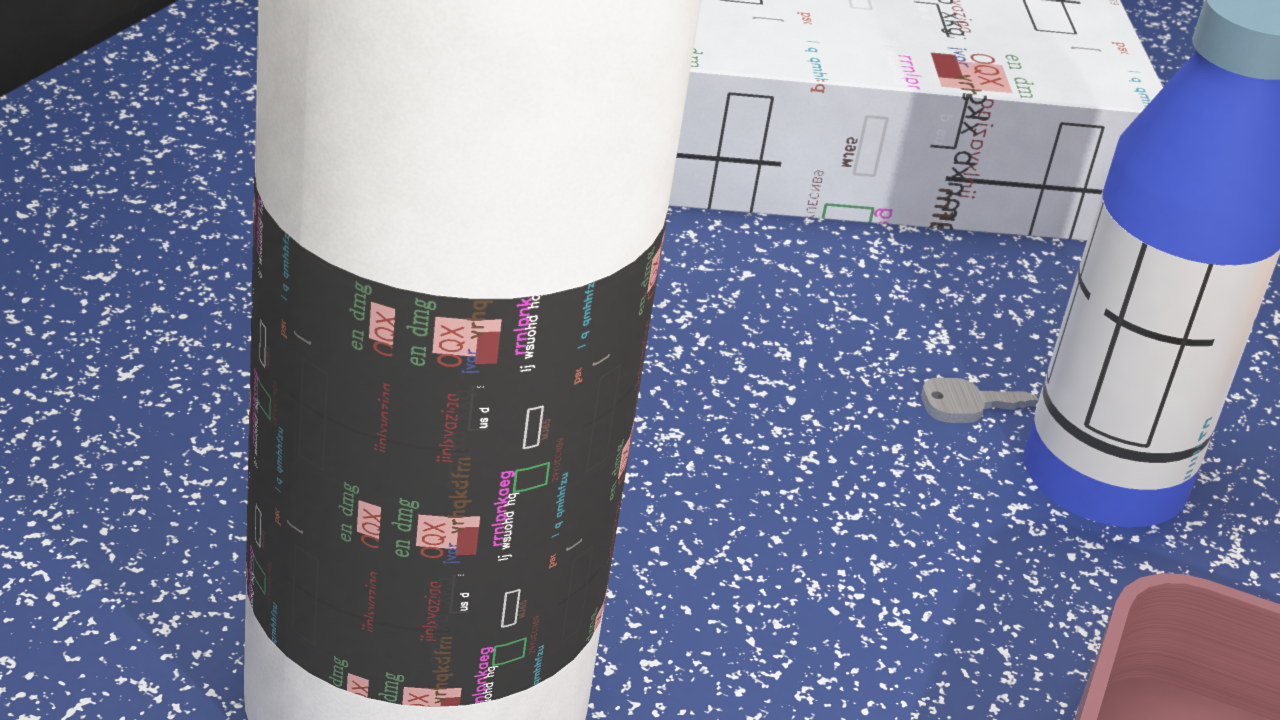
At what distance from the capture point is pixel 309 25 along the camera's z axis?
39.0 centimetres

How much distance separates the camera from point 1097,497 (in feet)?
2.05

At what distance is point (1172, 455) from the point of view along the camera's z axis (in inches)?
24.18

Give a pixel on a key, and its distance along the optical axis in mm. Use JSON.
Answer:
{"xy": [967, 400], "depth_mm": 664}

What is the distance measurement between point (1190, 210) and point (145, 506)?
0.30 metres

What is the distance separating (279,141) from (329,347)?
0.143ft

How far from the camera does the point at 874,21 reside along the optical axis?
75.5 cm

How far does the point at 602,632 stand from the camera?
564 mm

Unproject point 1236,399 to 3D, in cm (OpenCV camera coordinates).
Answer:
(19.7, 1.3, 69.0)

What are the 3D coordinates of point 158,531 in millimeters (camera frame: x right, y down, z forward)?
(-132, 47, 574)

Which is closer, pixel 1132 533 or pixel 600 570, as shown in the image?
pixel 600 570

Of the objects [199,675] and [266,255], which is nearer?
[266,255]

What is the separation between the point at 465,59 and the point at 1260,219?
273mm

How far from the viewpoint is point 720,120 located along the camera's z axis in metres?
0.72

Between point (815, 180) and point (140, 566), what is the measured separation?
0.29 metres

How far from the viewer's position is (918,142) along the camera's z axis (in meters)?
0.73

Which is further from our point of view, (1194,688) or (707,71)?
(707,71)

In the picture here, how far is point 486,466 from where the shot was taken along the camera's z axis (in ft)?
1.44
